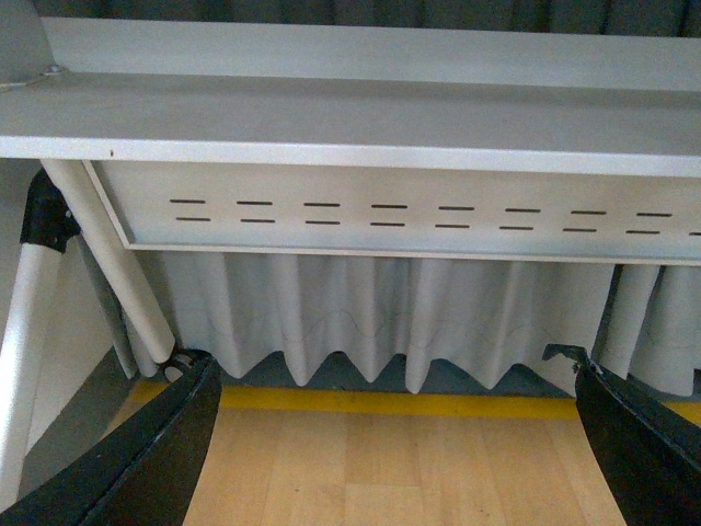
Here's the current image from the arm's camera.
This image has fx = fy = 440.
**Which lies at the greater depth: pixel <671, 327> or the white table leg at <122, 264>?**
pixel <671, 327>

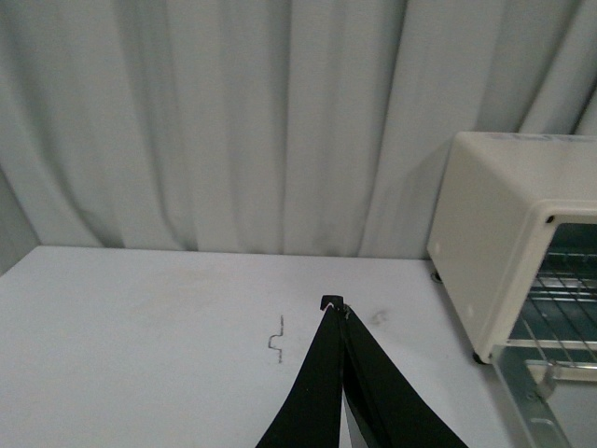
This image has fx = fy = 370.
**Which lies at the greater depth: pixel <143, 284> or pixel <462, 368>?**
pixel <143, 284>

